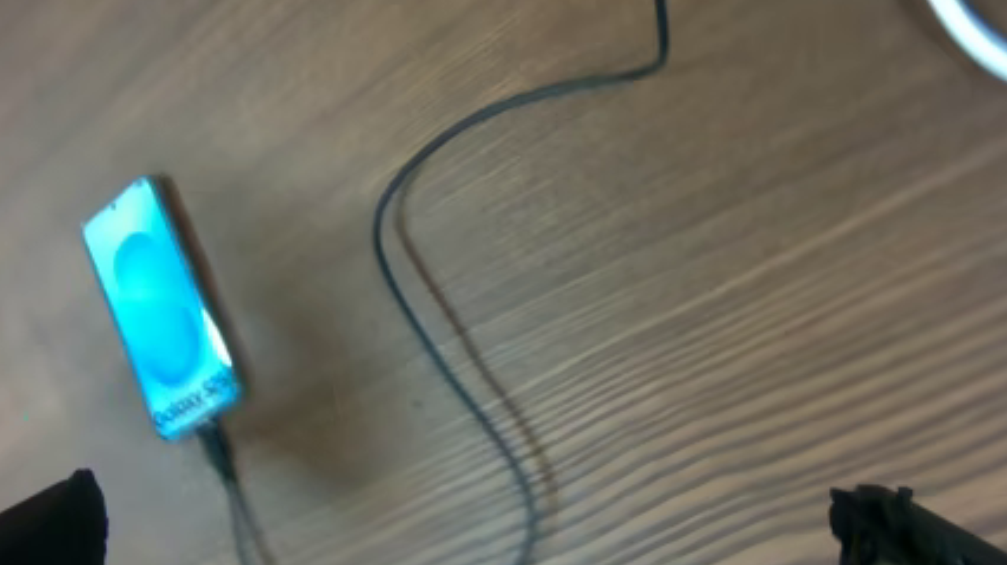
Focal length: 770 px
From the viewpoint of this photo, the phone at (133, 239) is 46cm away.
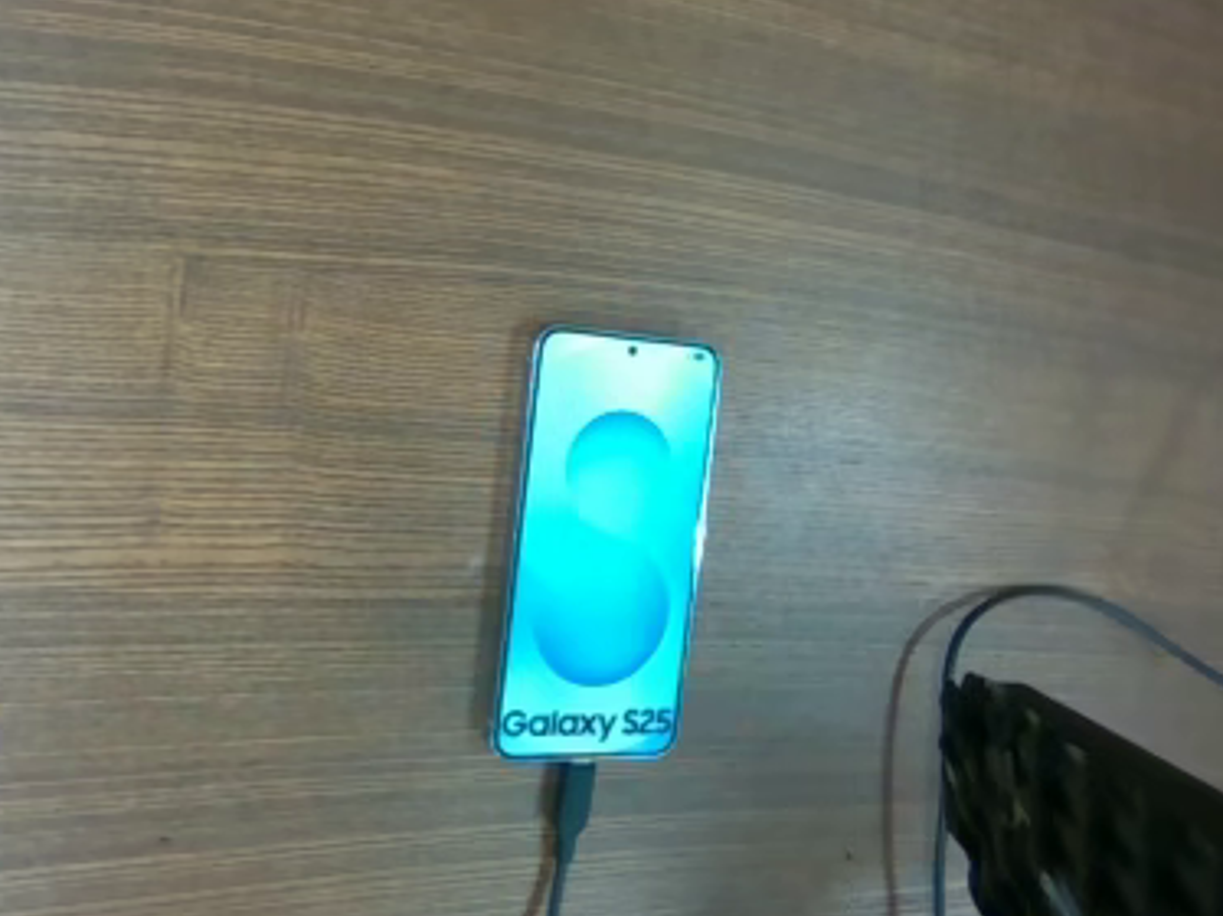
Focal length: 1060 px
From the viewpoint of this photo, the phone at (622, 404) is 36cm away.
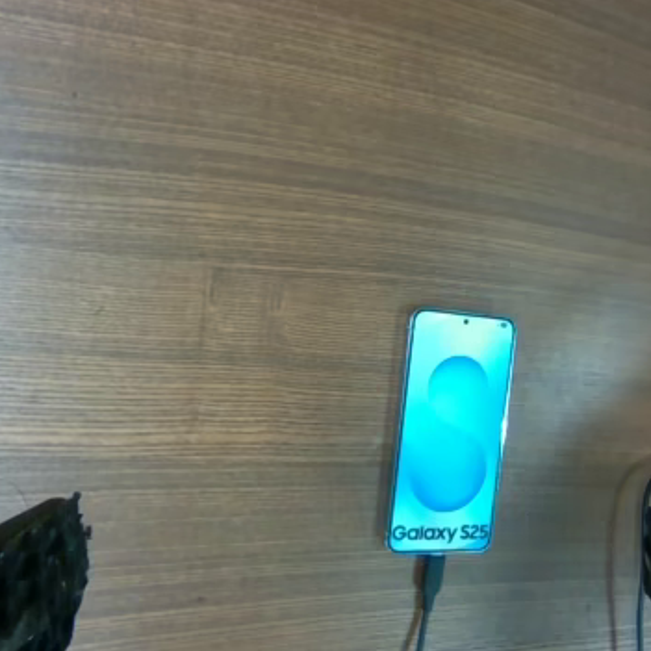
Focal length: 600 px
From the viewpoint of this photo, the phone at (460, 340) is 36cm away.
